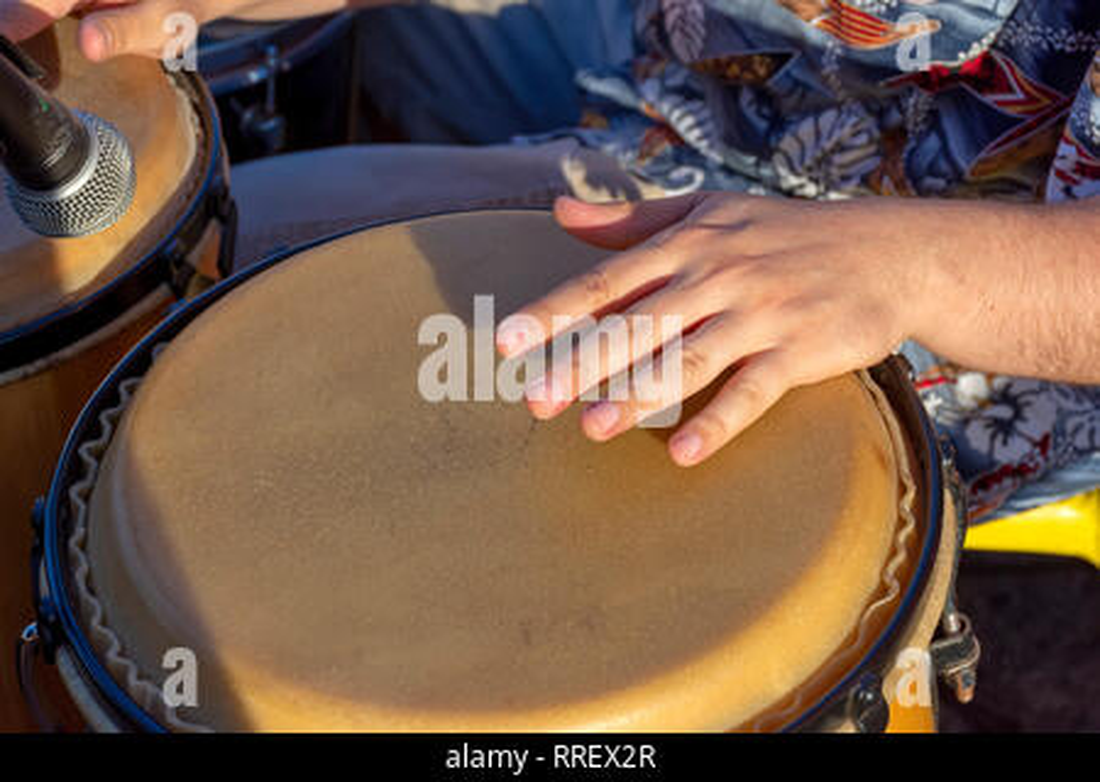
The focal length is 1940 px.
Question: Estimate depth: the atabaque drum at (473, 521). I need it in cm. Roughly is fine.
Answer: 69 cm

